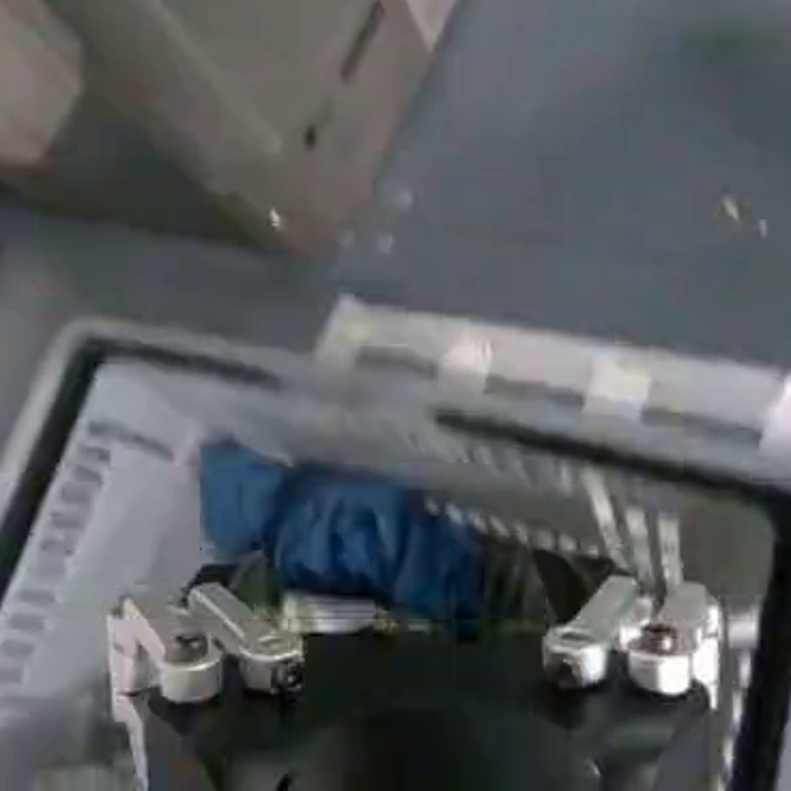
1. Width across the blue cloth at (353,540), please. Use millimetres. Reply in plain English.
Close to 82 millimetres.
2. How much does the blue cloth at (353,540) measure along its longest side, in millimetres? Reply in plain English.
around 212 millimetres
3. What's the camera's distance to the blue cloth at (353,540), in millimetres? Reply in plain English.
Roughly 464 millimetres.
